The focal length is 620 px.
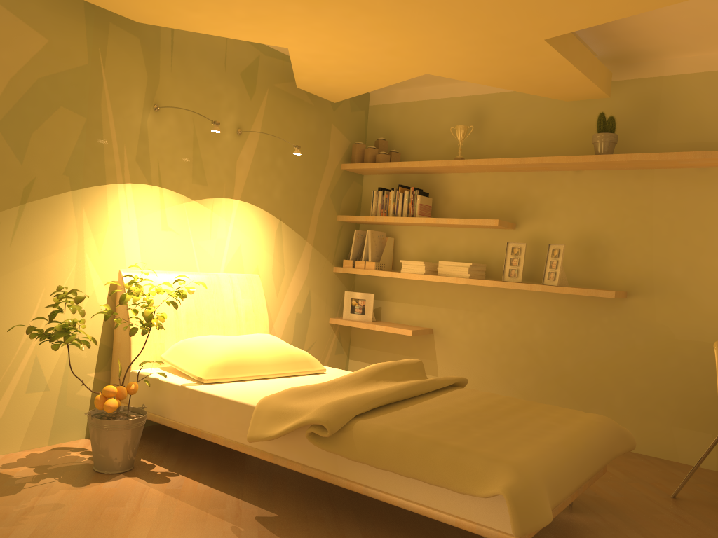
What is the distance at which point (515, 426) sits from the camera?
249 cm

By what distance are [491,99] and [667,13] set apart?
4.71ft

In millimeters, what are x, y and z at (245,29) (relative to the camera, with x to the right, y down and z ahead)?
(-569, -1206, 3123)

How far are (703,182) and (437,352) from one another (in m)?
2.07

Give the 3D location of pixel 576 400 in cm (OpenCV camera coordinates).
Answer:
(140, 85, 401)

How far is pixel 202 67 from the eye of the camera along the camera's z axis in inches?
145

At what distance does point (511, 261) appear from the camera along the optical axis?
413cm

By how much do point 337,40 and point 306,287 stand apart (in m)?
1.93

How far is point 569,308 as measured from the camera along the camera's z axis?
405 cm

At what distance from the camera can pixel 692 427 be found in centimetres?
362

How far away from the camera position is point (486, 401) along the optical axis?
9.60ft

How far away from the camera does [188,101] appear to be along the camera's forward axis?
11.9 ft

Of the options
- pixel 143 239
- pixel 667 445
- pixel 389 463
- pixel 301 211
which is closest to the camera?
pixel 389 463

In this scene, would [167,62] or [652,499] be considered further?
[167,62]

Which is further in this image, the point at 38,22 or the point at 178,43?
the point at 178,43

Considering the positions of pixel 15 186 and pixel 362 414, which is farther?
pixel 15 186

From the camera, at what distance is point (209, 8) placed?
2888 mm

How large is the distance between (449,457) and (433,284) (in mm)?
2632

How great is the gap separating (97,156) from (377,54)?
1560 millimetres

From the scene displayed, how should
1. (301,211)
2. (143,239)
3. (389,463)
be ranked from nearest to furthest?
(389,463) → (143,239) → (301,211)

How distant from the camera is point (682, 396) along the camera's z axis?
365 cm

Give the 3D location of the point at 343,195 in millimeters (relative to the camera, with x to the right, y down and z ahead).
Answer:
(-123, -573, 4863)

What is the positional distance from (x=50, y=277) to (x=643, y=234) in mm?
3346
